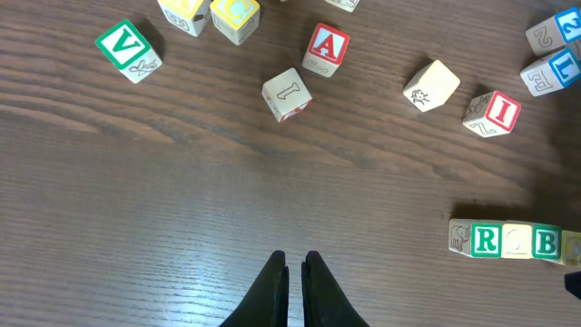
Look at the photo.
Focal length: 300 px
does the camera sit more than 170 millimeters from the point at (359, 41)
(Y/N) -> Y.
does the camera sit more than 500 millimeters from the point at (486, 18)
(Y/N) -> N.
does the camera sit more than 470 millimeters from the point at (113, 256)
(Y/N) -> N.
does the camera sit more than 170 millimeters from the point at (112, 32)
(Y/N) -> Y.
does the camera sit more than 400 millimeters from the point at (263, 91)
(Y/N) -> N.
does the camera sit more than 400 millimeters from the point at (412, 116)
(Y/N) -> N.
